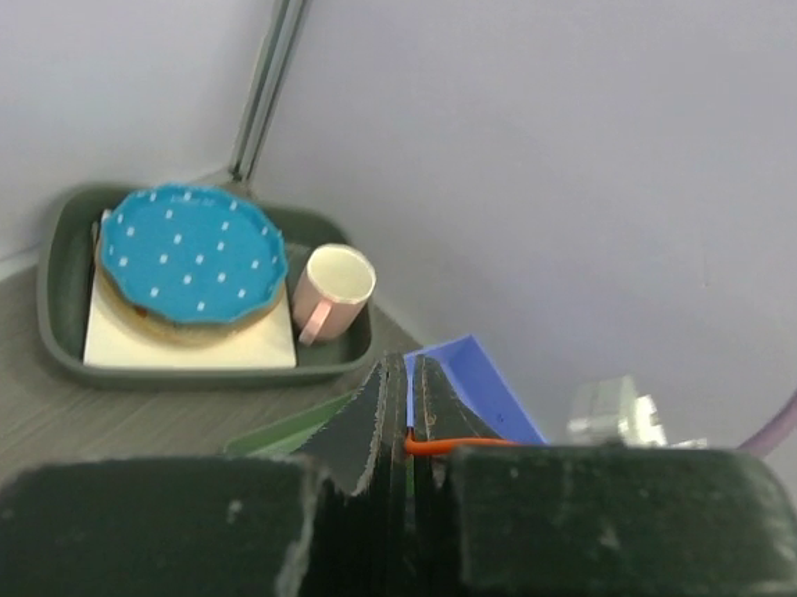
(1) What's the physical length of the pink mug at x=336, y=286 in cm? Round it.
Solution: approx. 13 centimetres
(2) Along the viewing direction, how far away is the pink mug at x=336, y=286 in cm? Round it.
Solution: approx. 65 centimetres
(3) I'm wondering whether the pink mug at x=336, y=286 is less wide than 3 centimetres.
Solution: no
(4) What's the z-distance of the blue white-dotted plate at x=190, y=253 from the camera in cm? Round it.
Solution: approx. 61 centimetres
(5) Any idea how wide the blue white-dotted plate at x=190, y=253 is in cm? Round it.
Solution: approx. 19 centimetres
